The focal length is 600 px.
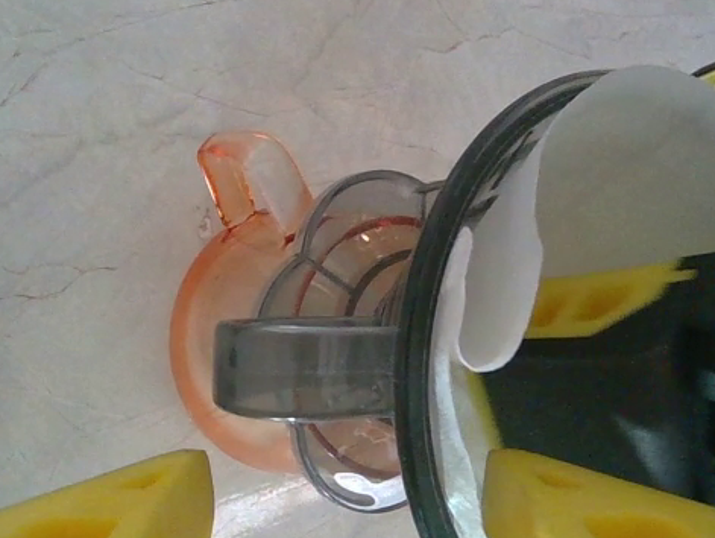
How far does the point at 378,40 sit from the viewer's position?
10.98 inches

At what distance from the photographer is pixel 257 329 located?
0.381 ft

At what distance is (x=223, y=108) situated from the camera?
0.24m

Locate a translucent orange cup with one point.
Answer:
(208, 391)

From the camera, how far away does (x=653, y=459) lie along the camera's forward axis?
94mm

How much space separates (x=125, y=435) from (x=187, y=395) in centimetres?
2.6

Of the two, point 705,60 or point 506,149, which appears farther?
point 705,60

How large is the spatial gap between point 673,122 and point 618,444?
2.32 inches

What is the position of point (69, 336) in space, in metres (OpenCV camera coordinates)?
(-0.101, 0.024, 0.207)

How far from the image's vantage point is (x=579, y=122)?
0.10 m

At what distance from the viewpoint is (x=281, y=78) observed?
9.97 inches

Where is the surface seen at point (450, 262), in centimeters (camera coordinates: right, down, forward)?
(1.5, -0.1, 10.0)

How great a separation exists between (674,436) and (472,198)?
4.8 centimetres

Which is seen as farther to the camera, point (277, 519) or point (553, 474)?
point (277, 519)

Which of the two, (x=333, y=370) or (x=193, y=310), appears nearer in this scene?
(x=333, y=370)

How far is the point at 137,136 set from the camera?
222mm

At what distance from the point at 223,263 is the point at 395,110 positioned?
11.3 centimetres

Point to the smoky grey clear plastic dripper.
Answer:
(307, 368)

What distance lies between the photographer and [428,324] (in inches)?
3.82
